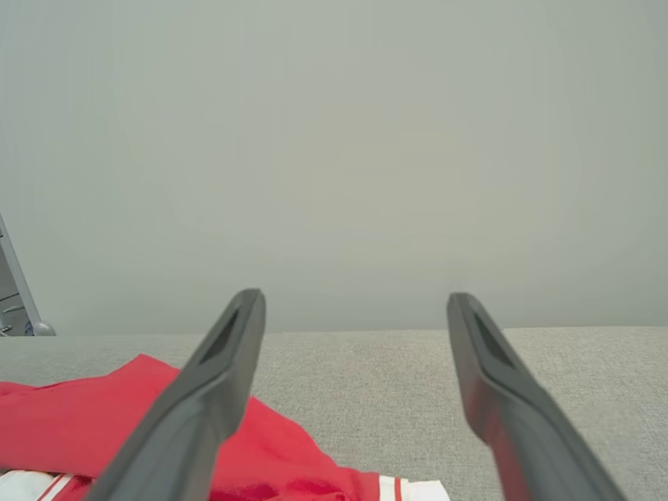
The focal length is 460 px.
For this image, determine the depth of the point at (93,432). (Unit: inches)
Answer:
~12.6 inches
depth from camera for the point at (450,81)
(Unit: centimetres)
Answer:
~56.7 centimetres
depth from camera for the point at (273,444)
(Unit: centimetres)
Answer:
~31.4 centimetres
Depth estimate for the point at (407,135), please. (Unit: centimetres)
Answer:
~60.3 centimetres
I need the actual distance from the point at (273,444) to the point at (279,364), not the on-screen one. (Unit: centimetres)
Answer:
~12.9 centimetres
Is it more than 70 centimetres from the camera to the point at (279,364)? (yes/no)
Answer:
No
